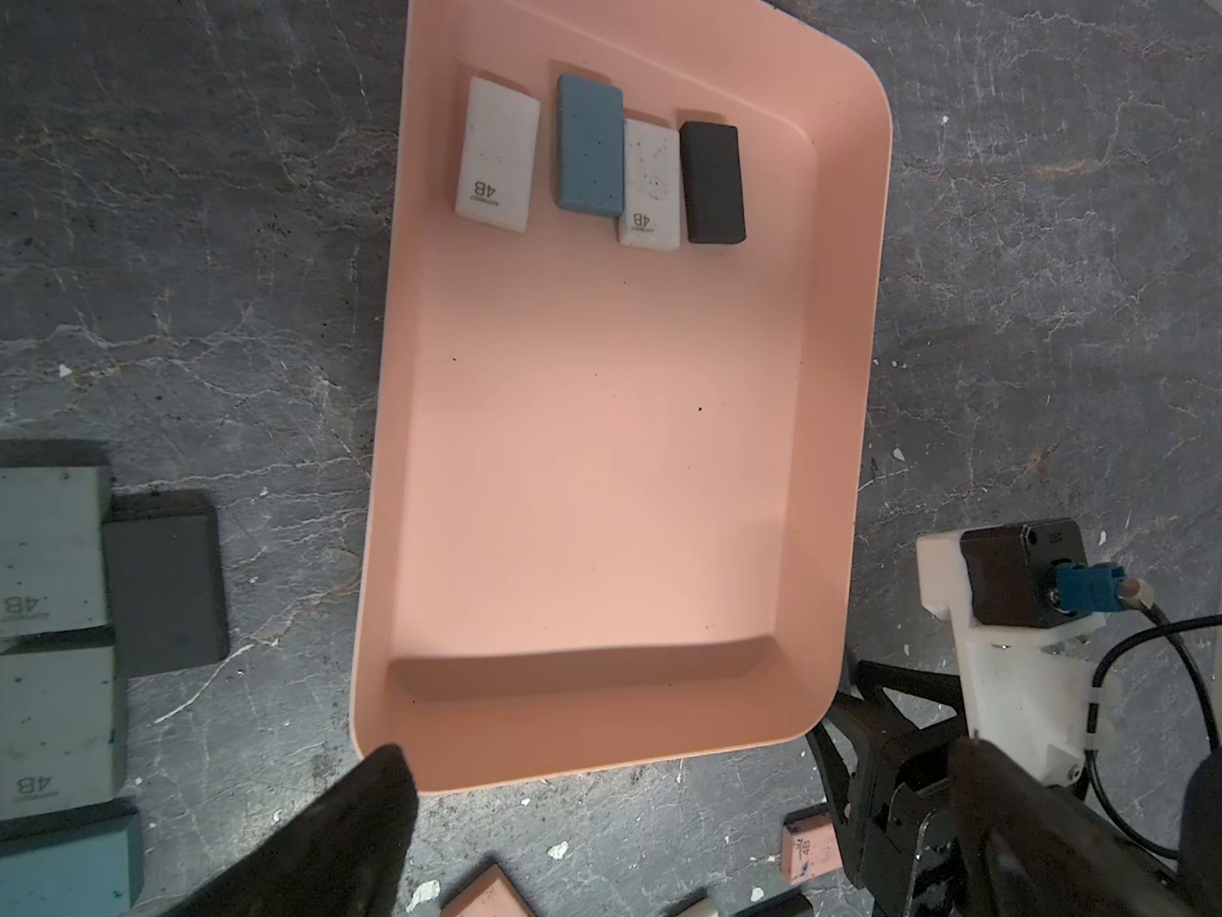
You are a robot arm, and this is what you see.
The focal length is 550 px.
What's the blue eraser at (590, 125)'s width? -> approx. 1.0 in
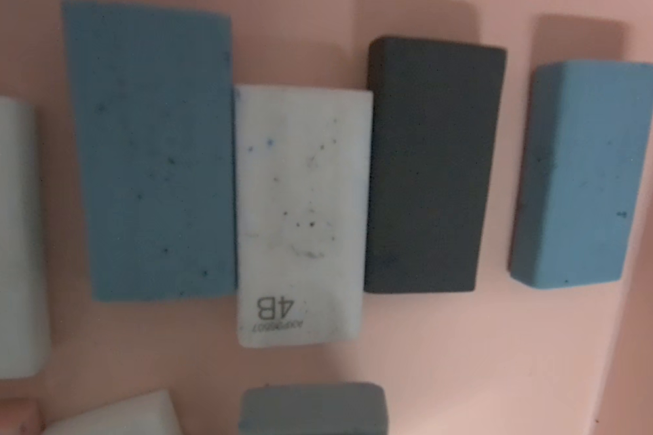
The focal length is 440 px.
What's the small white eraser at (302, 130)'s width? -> approx. 0.9 in
